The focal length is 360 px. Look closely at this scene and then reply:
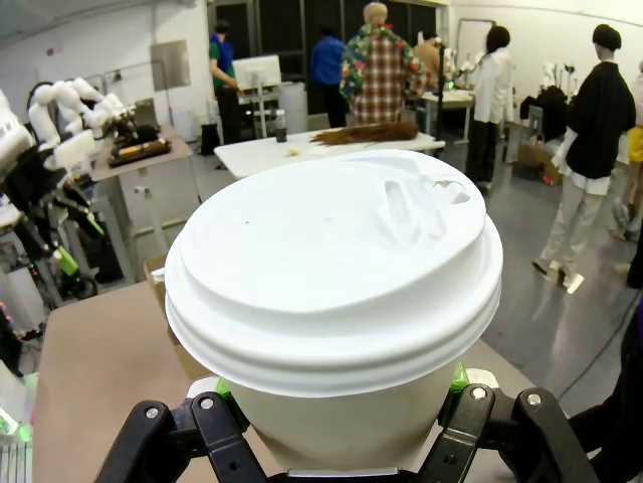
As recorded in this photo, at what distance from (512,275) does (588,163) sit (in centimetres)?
94.9

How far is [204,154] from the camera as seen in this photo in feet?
16.050

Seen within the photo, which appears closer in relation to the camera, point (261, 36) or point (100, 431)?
point (100, 431)

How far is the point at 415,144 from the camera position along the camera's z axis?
6.070ft

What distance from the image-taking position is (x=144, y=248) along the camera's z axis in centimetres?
283.1

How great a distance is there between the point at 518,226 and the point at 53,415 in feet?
10.978

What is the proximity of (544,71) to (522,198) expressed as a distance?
6.490 feet

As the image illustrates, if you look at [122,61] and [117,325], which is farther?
[122,61]

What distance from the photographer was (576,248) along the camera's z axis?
6.725 feet

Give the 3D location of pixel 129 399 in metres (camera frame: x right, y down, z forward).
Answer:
(-0.359, 0.278, 0.577)

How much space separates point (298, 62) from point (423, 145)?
498.3 cm

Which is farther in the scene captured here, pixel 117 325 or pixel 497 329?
pixel 497 329

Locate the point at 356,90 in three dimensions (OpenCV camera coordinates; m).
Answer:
(0.237, -1.105, 2.351)

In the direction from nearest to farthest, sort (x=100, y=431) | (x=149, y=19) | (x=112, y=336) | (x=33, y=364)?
1. (x=100, y=431)
2. (x=112, y=336)
3. (x=33, y=364)
4. (x=149, y=19)

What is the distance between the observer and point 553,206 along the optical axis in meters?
3.225

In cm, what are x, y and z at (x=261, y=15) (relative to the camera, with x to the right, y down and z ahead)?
(-100.9, -394.7, 521.3)

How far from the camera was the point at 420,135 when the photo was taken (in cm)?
204.5

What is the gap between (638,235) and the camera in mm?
2526

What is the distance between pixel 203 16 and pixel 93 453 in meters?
6.452

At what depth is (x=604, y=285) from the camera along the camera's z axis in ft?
6.946

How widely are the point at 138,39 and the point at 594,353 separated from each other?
6844 millimetres

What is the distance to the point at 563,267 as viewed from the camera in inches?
85.60

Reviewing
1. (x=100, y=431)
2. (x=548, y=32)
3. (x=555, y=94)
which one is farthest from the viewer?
(x=548, y=32)
